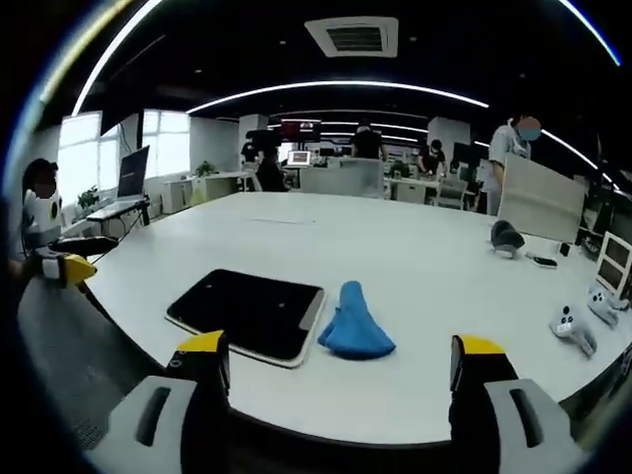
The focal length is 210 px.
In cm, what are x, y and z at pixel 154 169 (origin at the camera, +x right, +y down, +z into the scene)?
(-395.9, -166.0, 384.8)

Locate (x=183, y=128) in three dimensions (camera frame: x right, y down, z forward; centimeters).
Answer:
(-366.1, -297.4, 438.7)

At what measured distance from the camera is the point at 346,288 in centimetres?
28.4

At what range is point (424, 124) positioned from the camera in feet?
16.57

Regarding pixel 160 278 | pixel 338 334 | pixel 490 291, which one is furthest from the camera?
pixel 160 278

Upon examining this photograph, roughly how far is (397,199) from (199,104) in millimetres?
5286

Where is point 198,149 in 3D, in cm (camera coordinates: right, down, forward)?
(-339.5, -251.8, 502.5)

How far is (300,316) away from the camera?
0.912 feet

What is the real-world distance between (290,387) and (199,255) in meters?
0.40

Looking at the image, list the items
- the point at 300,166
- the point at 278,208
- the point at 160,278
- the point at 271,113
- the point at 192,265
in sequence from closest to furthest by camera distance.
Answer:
the point at 160,278 < the point at 192,265 < the point at 278,208 < the point at 300,166 < the point at 271,113

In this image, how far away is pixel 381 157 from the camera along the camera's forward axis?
2.50m

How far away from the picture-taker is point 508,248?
44.9cm

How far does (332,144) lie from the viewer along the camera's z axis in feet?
19.05

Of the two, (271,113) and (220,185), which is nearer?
(220,185)

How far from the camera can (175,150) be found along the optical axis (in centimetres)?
432.3

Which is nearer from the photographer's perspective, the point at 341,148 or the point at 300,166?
the point at 300,166

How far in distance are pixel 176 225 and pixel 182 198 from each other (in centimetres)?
471.3

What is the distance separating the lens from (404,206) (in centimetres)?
106.9

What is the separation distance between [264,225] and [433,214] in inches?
31.05

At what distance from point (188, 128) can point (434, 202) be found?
20.157ft

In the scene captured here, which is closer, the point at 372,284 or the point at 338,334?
the point at 338,334

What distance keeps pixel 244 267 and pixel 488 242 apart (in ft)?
2.53

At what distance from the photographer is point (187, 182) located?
13.649ft
